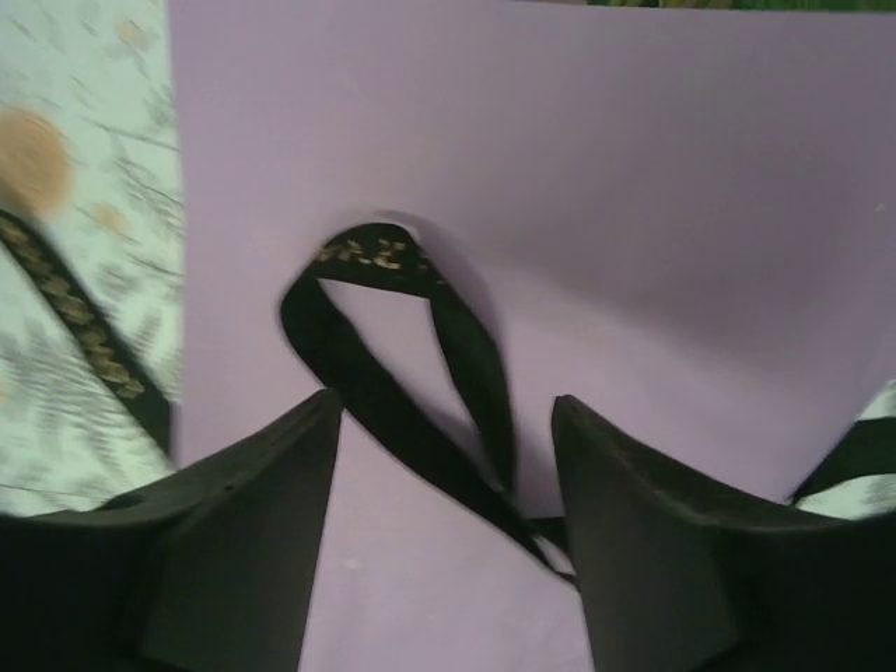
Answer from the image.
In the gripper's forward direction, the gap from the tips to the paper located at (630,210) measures 1.9 in.
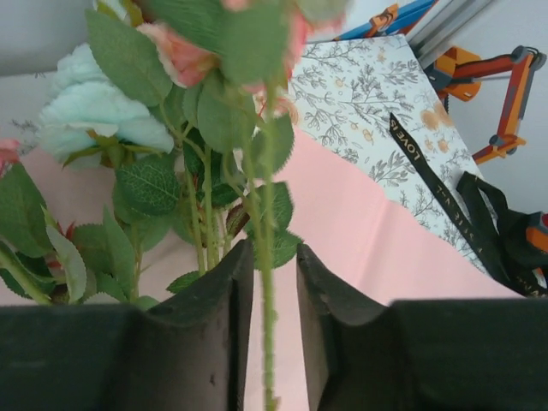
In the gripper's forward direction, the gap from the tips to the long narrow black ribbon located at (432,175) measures 8.0 in.
